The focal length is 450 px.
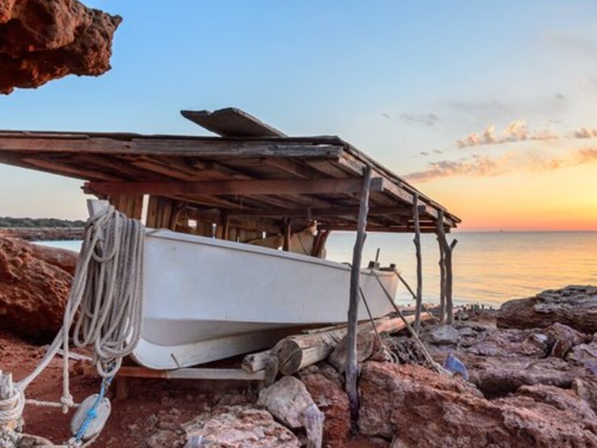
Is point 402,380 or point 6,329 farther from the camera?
point 6,329

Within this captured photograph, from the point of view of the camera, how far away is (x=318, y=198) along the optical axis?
271 inches

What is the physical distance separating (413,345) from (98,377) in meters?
3.93

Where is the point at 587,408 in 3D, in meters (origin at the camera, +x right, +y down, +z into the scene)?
(2.66, 1.70, 3.88)

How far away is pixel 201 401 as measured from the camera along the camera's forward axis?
4.62 meters

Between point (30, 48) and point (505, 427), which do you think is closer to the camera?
point (505, 427)

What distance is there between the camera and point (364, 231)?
5.25 metres

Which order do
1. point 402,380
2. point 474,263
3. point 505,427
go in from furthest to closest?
point 474,263 > point 402,380 > point 505,427

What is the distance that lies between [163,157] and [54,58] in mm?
1764

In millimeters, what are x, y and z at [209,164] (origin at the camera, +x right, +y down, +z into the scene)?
(-903, -621, 4820)

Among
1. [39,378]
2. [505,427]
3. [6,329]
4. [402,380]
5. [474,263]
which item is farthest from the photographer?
[474,263]

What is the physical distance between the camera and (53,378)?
17.8 feet

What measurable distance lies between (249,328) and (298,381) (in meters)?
1.08

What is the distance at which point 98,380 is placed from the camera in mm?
5252

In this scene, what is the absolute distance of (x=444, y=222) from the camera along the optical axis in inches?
348

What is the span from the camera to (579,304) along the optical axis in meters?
8.03

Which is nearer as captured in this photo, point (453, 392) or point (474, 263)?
point (453, 392)

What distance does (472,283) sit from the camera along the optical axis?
30.5 meters

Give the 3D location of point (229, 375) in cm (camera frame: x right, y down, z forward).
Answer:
(-65, 146, 442)

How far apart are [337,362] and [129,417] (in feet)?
6.77

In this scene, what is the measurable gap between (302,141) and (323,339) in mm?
2266

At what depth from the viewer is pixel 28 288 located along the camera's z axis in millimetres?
7056

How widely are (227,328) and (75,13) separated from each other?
3570 mm
